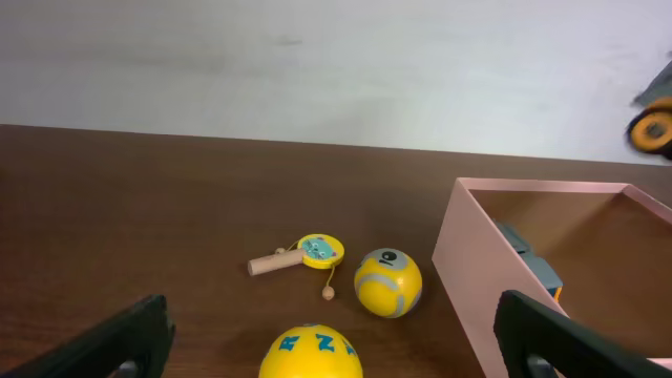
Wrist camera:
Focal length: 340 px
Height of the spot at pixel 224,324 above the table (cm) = 0.0
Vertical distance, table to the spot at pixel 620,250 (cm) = 4.0
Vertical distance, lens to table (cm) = 24.8
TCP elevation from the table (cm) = 17.1
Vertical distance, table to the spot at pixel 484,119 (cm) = 6.5
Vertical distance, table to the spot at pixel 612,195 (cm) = 9.0
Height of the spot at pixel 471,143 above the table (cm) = 1.8
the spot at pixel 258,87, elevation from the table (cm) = 9.0
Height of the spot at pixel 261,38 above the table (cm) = 16.7
